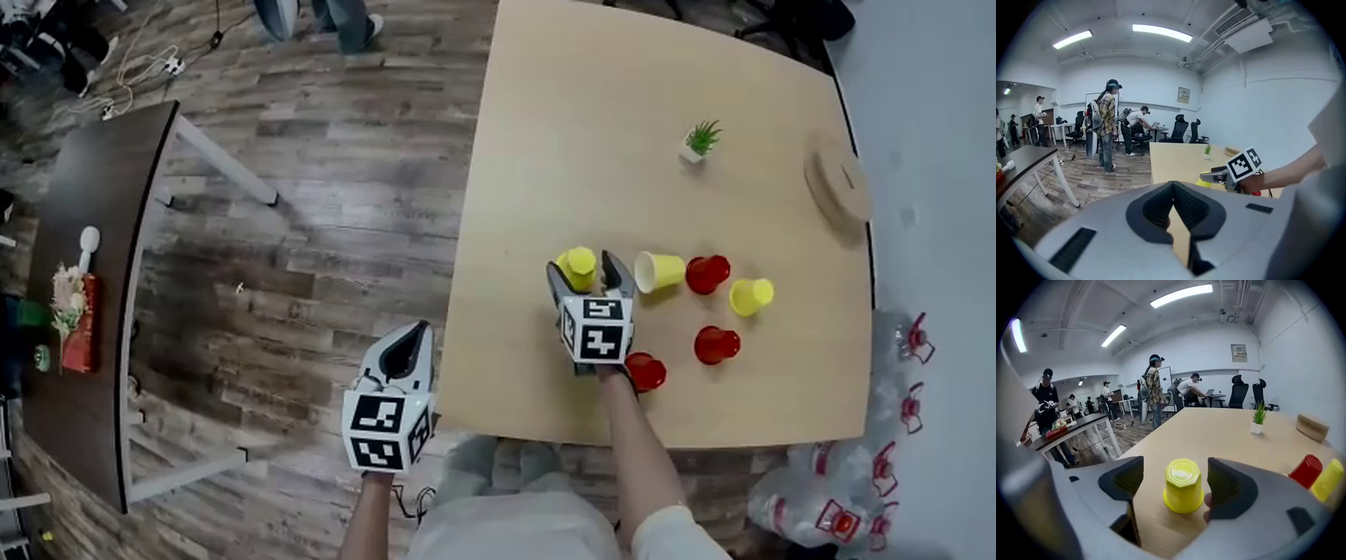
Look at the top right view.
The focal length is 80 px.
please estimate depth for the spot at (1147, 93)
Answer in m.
2.421 m
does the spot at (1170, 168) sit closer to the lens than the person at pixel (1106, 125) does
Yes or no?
yes
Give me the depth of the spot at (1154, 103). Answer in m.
2.566 m
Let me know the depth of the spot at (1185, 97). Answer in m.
2.760 m
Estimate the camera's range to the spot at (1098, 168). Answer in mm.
1283 mm
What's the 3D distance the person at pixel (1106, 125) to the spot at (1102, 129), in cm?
8.5 cm
